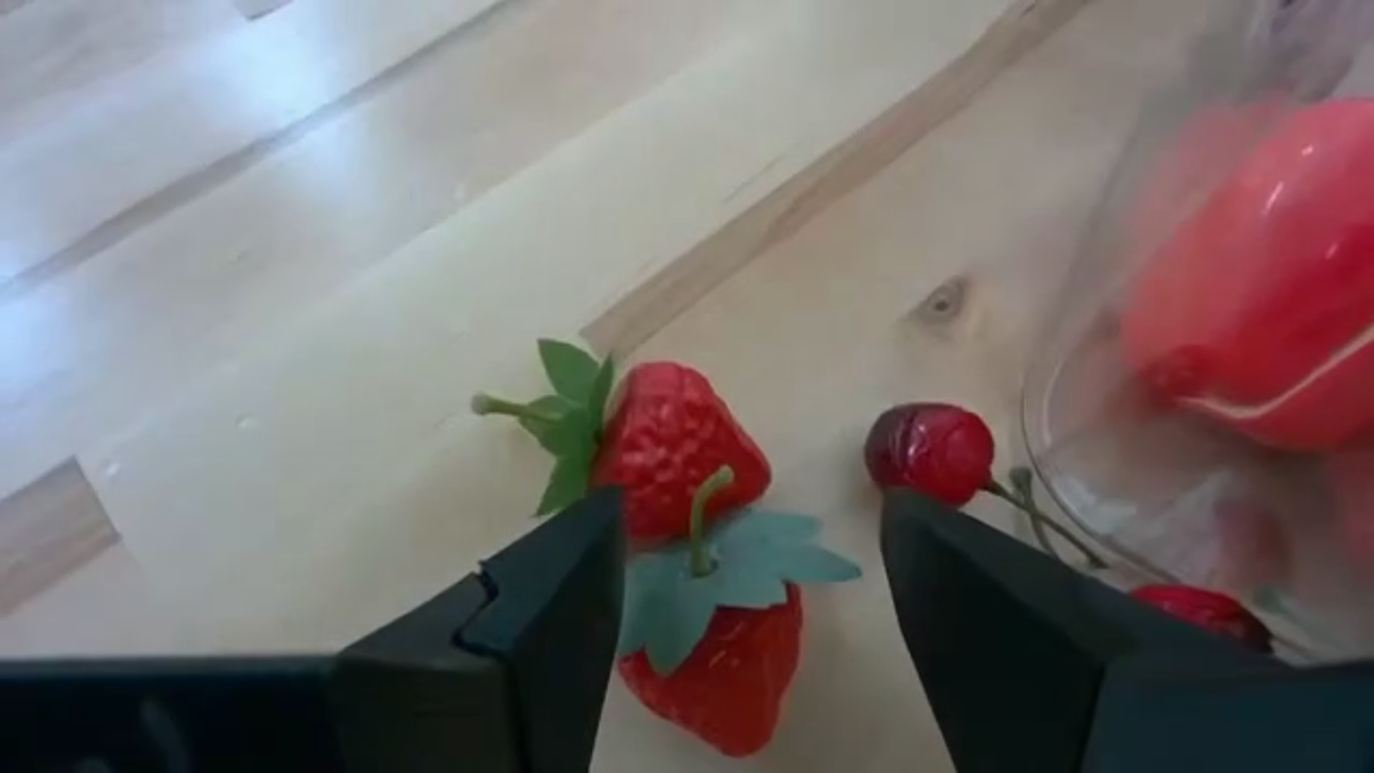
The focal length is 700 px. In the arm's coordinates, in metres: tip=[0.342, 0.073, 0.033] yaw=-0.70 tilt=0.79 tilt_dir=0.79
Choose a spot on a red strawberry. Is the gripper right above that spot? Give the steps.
Red strawberry: pixel (675, 439)
Spot straight below the gripper: (745, 535)
Offset right in the image: about -0.012 m
Offset up in the image: about 0.015 m
Image right, in the arm's axes = (cos(yaw), sin(yaw)) = (cos(-0.70), sin(-0.70)) = (0.765, -0.644)
Image up, in the arm's axes = (-sin(yaw), cos(yaw)) = (0.644, 0.765)
Move = offset right * image right + offset up * image up = -0.012 * (0.765, -0.644) + 0.015 * (0.644, 0.765) = (0.000, 0.019) m
New position = tip + move = (0.342, 0.073) + (0.000, 0.019) = (0.342, 0.092) m
Distance to move = sqrt(0.000^2 + 0.019^2) = 0.019 m
Lined up (within 0.02 m)? 0.019 < 0.02, so yes
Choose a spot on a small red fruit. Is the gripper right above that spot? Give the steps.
Small red fruit: pixel (928, 449)
Spot straight below the gripper: (745, 535)
Offset right in the image: about 0.033 m
Offset up in the image: about 0.015 m
Image right, in the arm's axes = (cos(yaw), sin(yaw)) = (cos(-0.70), sin(-0.70)) = (0.765, -0.644)
Image up, in the arm's axes = (-sin(yaw), cos(yaw)) = (0.644, 0.765)
Move = offset right * image right + offset up * image up = 0.033 * (0.765, -0.644) + 0.015 * (0.644, 0.765) = (0.035, -0.010) m
New position = tip + move = (0.342, 0.073) + (0.035, -0.010) = (0.377, 0.063) m
Distance to move = sqrt(0.035^2 + (-0.010)^2) = 0.036 m
Lined up (within 0.02 m)? 0.036 >= 0.02, so no
